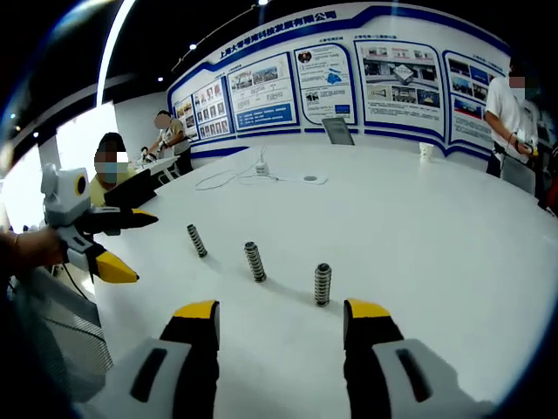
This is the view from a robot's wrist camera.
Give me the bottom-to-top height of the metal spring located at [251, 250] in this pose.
0.057 m.

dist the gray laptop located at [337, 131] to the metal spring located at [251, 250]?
1.358 m.

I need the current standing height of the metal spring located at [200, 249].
0.055 m.

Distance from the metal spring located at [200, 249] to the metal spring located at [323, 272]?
0.204 m.

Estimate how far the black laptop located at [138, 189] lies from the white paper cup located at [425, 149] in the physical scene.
1.199 m.

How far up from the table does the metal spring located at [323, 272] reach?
0.057 m.

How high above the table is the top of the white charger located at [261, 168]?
0.042 m.

